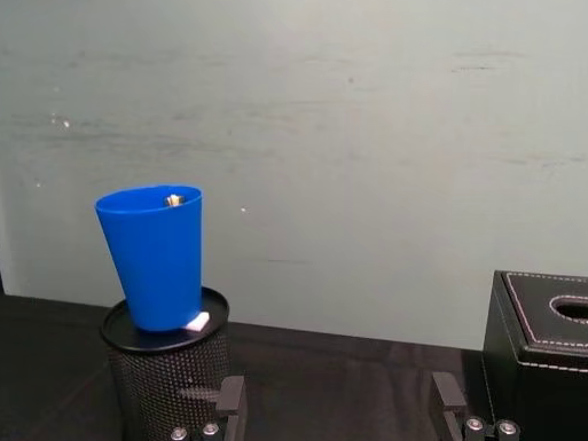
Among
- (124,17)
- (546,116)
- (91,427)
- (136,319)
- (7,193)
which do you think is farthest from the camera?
(7,193)

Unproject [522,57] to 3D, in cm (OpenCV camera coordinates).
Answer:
(31.2, -22.2, 61.7)

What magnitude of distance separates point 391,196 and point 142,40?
0.468 meters

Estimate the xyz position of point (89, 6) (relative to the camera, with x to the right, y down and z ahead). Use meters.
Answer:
(-0.326, -0.343, 0.742)

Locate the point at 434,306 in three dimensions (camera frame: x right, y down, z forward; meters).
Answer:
(0.237, 0.145, 0.746)

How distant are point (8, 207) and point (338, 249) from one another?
658mm

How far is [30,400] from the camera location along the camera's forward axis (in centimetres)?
36.9

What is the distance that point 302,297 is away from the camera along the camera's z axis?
0.799m

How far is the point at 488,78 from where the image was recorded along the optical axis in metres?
0.633

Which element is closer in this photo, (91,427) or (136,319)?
(136,319)

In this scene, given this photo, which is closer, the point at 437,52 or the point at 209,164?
the point at 437,52

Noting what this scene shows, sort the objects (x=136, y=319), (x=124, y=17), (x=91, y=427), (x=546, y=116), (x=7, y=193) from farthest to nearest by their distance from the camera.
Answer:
(x=7, y=193) → (x=124, y=17) → (x=546, y=116) → (x=91, y=427) → (x=136, y=319)

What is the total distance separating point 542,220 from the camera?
0.668 metres

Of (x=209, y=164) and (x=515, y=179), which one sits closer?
(x=515, y=179)

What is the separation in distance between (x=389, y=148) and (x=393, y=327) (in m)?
0.308

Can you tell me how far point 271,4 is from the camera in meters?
0.675

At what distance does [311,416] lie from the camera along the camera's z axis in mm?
343

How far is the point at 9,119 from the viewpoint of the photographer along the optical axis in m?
0.840

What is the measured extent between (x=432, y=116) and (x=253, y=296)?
1.414ft

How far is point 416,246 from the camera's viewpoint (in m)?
0.724

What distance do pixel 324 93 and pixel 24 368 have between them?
523 mm

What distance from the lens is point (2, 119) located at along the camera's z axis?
0.843 meters

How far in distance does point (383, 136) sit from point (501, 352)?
0.429m
